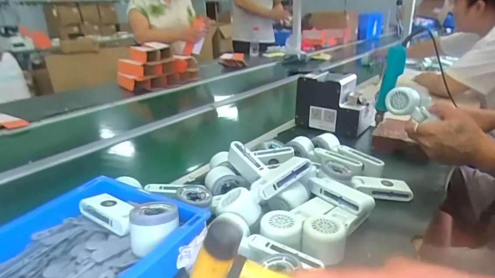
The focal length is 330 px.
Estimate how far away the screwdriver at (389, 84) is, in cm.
81.6
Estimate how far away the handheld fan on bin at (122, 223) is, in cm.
43.2
